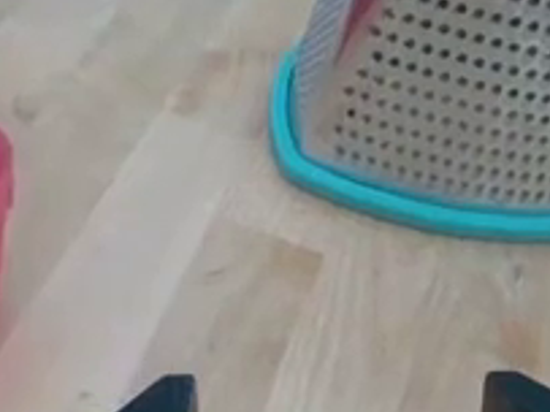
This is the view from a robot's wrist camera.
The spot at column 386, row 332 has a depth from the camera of 34.2 cm.
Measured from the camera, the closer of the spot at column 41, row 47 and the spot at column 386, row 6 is the spot at column 386, row 6.
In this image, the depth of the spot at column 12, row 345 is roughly 30.7 cm.
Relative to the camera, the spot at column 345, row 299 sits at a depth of 34.9 cm.
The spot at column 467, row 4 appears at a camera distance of 33.0 cm.
